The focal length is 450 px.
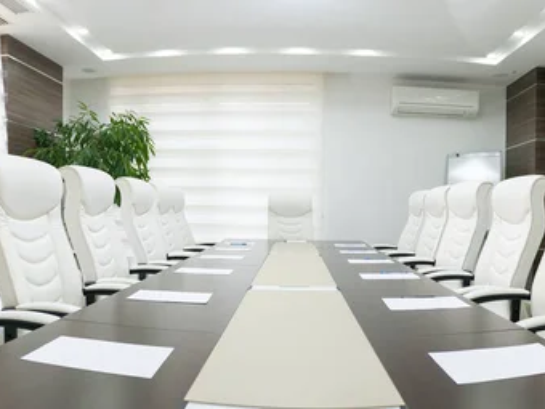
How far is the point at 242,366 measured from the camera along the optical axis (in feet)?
2.74

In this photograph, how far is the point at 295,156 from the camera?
616cm

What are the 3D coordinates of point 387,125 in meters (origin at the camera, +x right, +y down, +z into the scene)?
(1.59, -1.08, 6.06)

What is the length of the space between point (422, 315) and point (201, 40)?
4.37 metres

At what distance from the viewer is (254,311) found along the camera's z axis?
4.25ft

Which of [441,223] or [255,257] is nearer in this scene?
[255,257]

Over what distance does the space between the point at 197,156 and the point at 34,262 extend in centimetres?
440

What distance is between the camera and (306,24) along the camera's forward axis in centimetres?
437

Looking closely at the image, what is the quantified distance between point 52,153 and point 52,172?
3263 mm

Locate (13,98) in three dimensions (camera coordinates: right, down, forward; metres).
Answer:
(-2.72, -1.12, 5.04)

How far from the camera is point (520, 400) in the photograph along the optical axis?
0.65 meters

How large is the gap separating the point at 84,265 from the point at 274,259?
41.7 inches

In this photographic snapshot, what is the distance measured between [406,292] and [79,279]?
1505 mm

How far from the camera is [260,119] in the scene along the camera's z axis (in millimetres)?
6154

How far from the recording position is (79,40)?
4.95m

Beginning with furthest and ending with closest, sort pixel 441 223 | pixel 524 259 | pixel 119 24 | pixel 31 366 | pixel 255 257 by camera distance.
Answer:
pixel 119 24 → pixel 441 223 → pixel 255 257 → pixel 524 259 → pixel 31 366

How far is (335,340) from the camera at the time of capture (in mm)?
1000

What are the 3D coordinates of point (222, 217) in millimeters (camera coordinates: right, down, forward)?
(-676, 178, 6270)

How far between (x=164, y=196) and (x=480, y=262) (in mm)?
2767

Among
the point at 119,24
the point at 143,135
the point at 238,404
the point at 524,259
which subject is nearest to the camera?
the point at 238,404

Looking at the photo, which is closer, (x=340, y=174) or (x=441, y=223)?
(x=441, y=223)

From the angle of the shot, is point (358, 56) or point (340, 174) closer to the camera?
point (358, 56)

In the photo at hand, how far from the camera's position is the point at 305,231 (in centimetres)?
478
